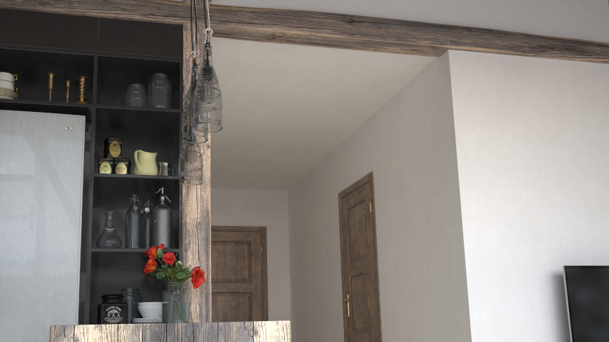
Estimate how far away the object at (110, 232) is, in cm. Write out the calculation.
Endpoints: (109, 211), (109, 248)
Physical span ≈ 20.0 cm
Span in the image = 248 - 211 = 37 px
Focal length ≈ 620 px
Distance = focal length * physical span / span in the image = 620 * 20.0 / 37 = 335.1 cm
